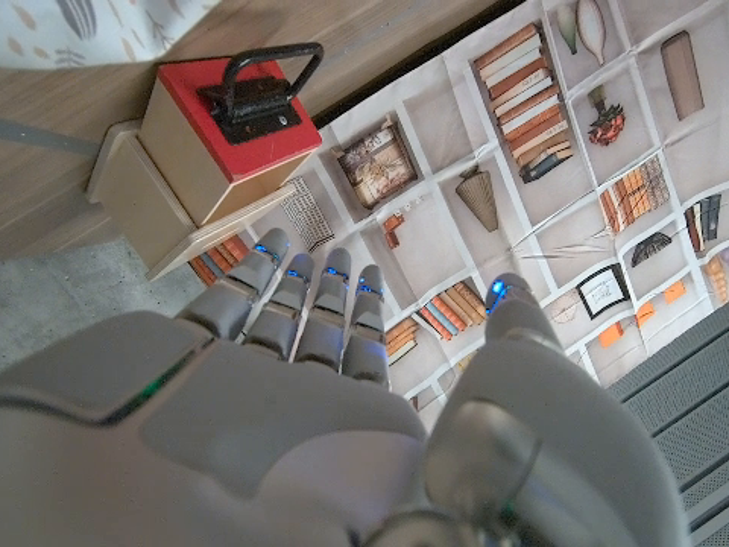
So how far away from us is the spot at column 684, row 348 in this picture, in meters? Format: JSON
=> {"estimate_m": 1.489}
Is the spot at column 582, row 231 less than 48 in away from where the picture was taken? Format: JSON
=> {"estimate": true}
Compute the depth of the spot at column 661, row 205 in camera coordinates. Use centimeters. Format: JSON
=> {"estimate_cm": 75.9}
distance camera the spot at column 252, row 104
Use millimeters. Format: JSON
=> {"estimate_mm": 288}
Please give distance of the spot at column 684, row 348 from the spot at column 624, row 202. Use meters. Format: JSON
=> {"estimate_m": 1.252}
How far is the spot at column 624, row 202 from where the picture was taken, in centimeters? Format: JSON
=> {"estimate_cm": 74.6}
